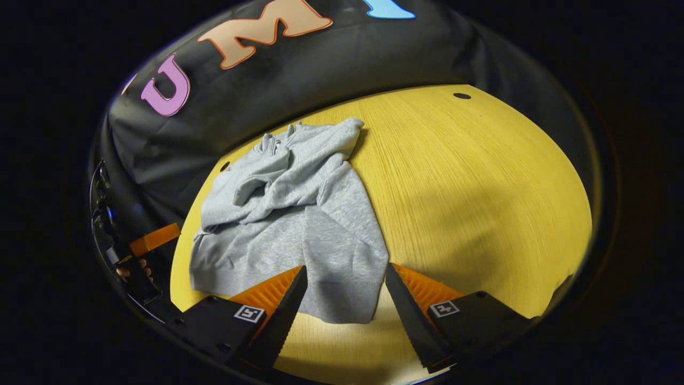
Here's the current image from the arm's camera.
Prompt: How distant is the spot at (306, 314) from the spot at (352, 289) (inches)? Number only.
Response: 2.9

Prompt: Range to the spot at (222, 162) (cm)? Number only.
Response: 61.6

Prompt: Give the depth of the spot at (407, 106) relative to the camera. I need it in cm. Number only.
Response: 36.6

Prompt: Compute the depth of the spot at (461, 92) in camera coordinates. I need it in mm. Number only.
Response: 346

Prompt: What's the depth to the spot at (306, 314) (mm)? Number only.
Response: 157

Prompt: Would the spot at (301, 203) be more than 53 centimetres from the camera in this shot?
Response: No

